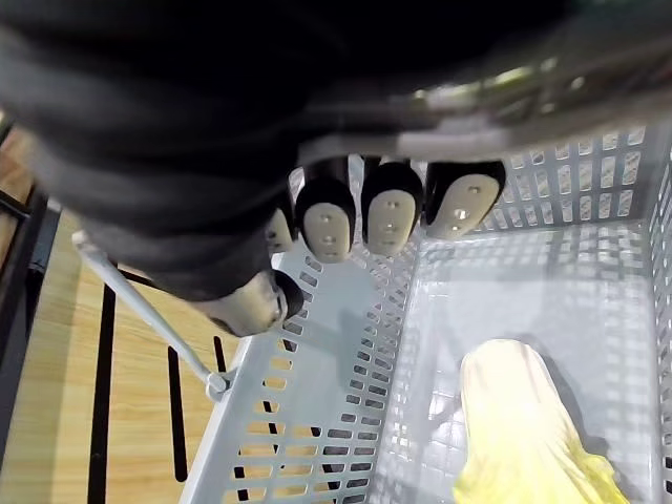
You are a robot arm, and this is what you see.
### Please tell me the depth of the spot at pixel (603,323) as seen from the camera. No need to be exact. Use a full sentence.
The picture puts the spot at pixel (603,323) at a depth of 267mm.

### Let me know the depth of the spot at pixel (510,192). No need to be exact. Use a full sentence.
The distance between the lens and the spot at pixel (510,192) is 294mm.

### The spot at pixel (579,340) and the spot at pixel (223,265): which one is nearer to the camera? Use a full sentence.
Looking at the spot at pixel (579,340) and the spot at pixel (223,265), what sits nearer the lens is the spot at pixel (223,265).

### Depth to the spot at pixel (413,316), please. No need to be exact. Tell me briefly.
The spot at pixel (413,316) is at a depth of 334mm.

